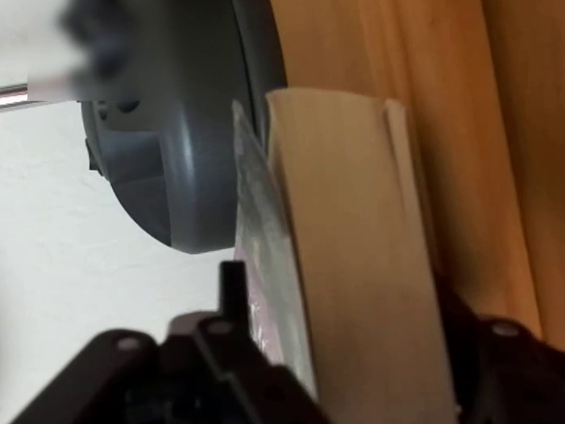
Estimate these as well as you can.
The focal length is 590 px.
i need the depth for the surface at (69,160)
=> 39.9 cm
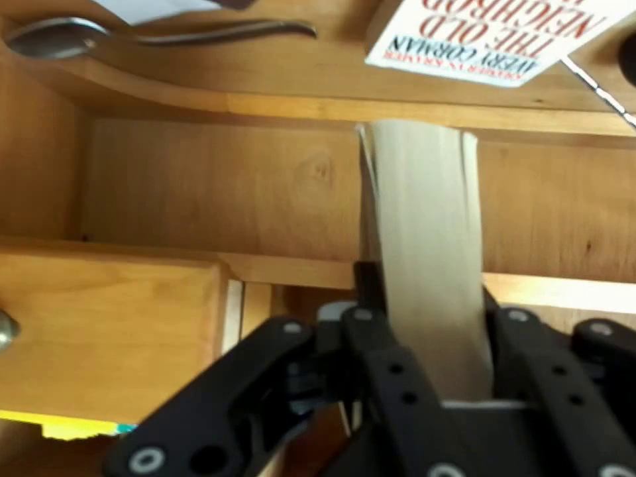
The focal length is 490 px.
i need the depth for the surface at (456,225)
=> 14.9 cm
